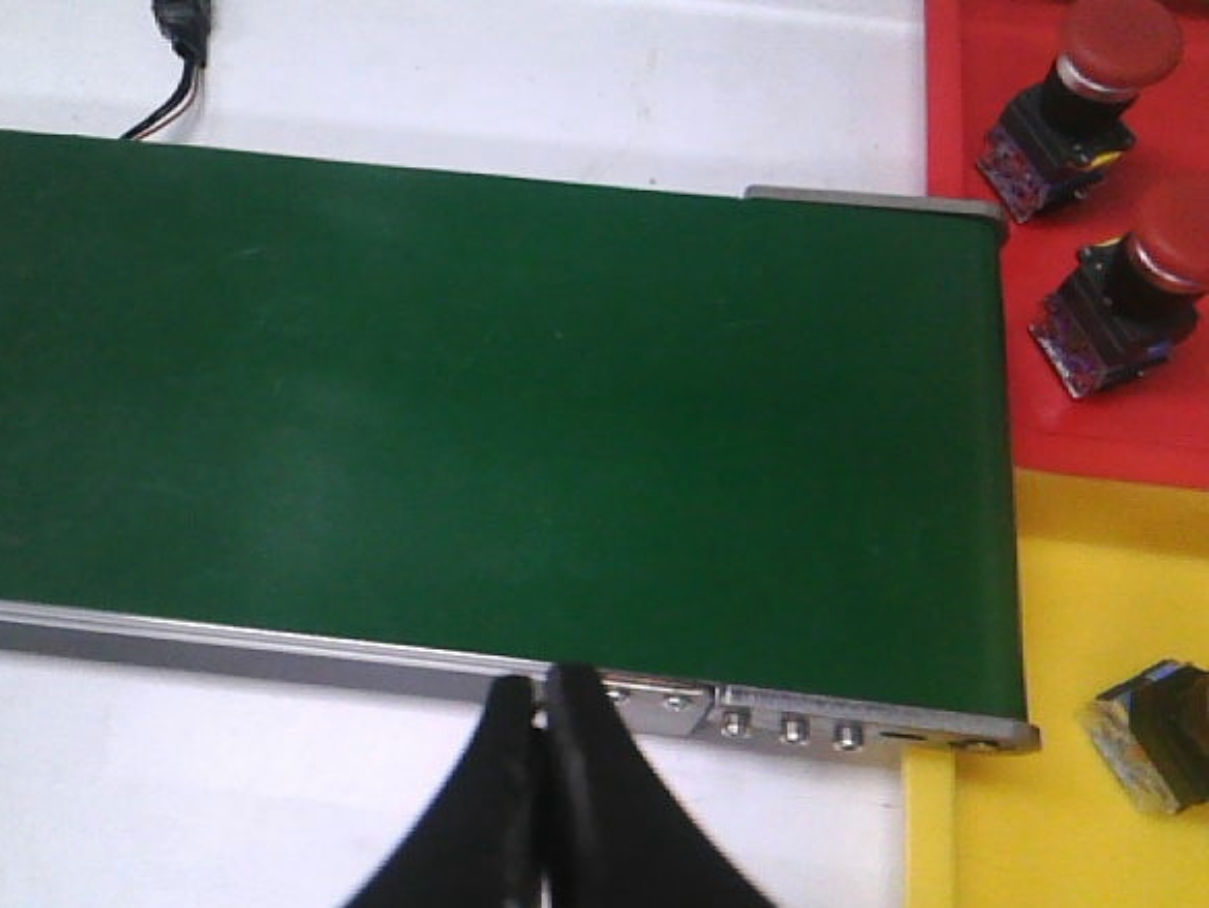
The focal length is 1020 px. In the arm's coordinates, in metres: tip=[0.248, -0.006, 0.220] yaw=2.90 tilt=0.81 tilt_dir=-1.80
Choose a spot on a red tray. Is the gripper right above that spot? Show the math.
Red tray: pixel (1141, 433)
Where the gripper would land: (576, 861)
Error right in the image ≈ 0.198 m
Error up in the image ≈ 0.140 m
Image right, in the arm's axes = (cos(yaw), sin(yaw)) = (cos(2.90), sin(2.90)) = (-0.971, 0.239)
Image up, in the arm's axes = (-sin(yaw), cos(yaw)) = (-0.239, -0.971)
Move = error right × image right + error up × image up = 0.198 × (-0.971, 0.239) + 0.140 × (-0.239, -0.971) = (-0.226, -0.089) m
Goal = tip + move = (0.248, -0.006) + (-0.226, -0.089) = (0.022, -0.095) m
Length of the move = √((-0.226)² + (-0.089)²) = 0.243 m
Lined up (within 0.02 m)? 0.243 ≥ 0.02, so no
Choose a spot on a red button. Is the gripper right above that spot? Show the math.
Red button: pixel (1123, 42)
Where the gripper would land: (576, 861)
Error right in the image ≈ 0.182 m
Error up in the image ≈ 0.239 m
Image right, in the arm's axes = (cos(yaw), sin(yaw)) = (cos(2.90), sin(2.90)) = (-0.971, 0.239)
Image up, in the arm's axes = (-sin(yaw), cos(yaw)) = (-0.239, -0.971)
Move = error right × image right + error up × image up = 0.182 × (-0.971, 0.239) + 0.239 × (-0.239, -0.971) = (-0.234, -0.189) m
Goal = tip + move = (0.248, -0.006) + (-0.234, -0.189) = (0.014, -0.195) m
Length of the move = √((-0.234)² + (-0.189)²) = 0.301 m
Lined up (within 0.02 m)? 0.301 ≥ 0.02, so no
